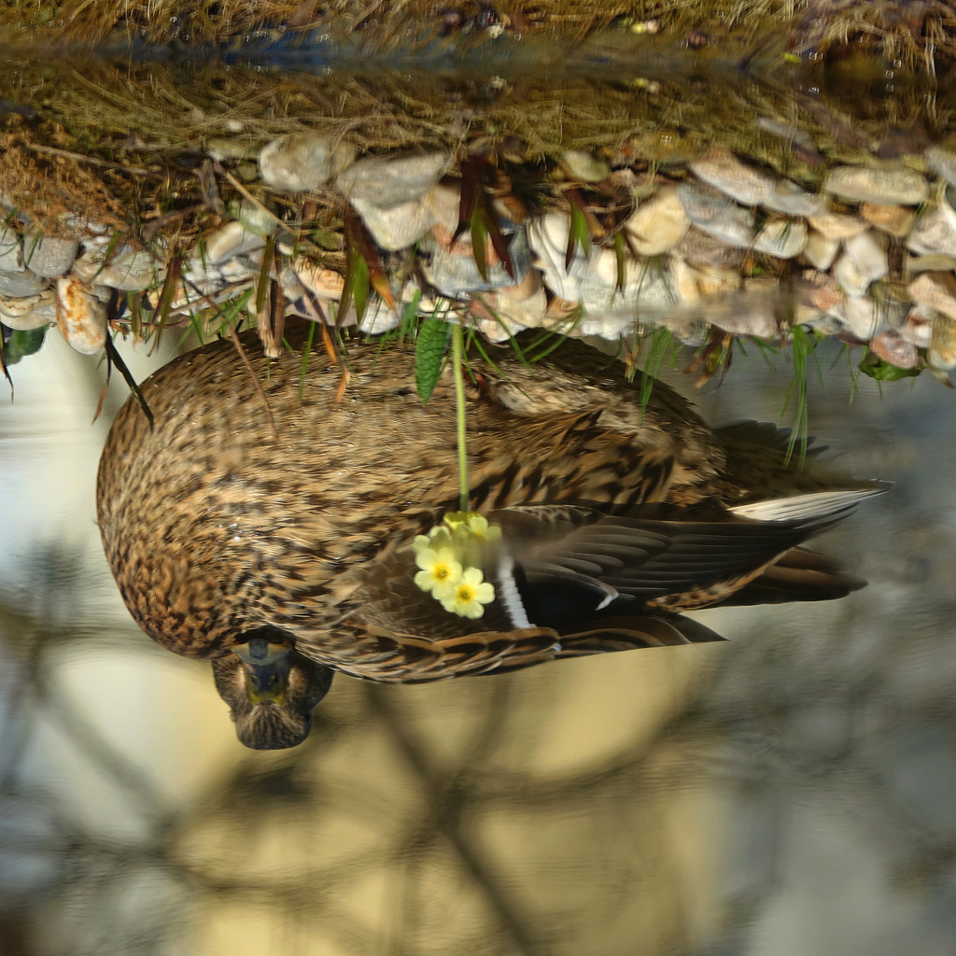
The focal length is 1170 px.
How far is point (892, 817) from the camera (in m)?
0.60
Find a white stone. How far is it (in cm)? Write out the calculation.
Position in the image: (392, 177)
Endpoints: (340, 189), (450, 165)
Size in pixels = √((450 − 340)² + (189 − 165)²) = 113 px
True size ≈ 5.1 cm
Distance = focal length × true size ÷ size in pixels = 1170 × 5.1 ÷ 113 = 52.8 cm
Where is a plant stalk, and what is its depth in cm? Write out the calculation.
Position in the image: (461, 410)
Endpoints: (456, 322), (465, 510)
Size in pixels = √((465 − 456)² + (510 − 322)²) = 188 px
True size ≈ 9.1 cm
Distance = focal length × true size ÷ size in pixels = 1170 × 9.1 ÷ 188 = 56.6 cm
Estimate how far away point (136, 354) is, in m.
0.60
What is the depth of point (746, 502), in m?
0.57
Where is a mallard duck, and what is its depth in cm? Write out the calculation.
Position in the image: (385, 488)
Endpoints: (104, 523), (878, 488)
Size in pixels = √((878 − 104)² + (523 − 488)²) = 775 px
True size ≈ 38.2 cm
Distance = focal length × true size ÷ size in pixels = 1170 × 38.2 ÷ 775 = 57.7 cm
